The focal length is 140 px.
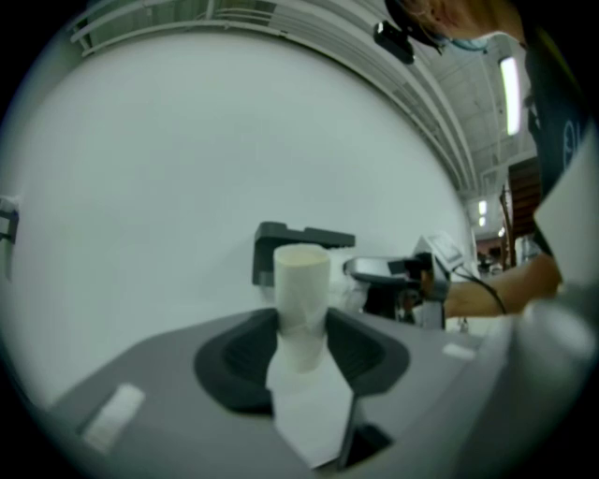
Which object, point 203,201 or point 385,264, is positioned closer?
point 385,264

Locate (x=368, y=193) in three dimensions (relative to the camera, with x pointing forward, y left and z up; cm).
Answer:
(43.0, -22.3, 15.4)

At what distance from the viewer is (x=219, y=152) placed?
0.833 ft

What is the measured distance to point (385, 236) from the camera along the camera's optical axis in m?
0.434

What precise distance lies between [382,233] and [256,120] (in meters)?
0.505

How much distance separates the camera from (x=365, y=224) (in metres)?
0.399

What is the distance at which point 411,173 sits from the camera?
26.33 inches

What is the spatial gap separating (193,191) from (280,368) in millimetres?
408

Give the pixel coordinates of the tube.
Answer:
[302,280]

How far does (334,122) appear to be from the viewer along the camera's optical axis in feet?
1.426

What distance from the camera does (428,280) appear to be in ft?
0.458

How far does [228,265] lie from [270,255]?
0.080 m

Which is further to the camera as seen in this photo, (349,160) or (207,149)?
(349,160)

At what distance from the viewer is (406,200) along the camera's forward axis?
0.559 meters

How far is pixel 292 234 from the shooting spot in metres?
0.193

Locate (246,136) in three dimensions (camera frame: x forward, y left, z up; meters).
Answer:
(0.285, 0.131, 0.250)

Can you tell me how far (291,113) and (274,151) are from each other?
0.611 feet

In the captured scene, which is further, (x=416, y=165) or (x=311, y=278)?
(x=416, y=165)
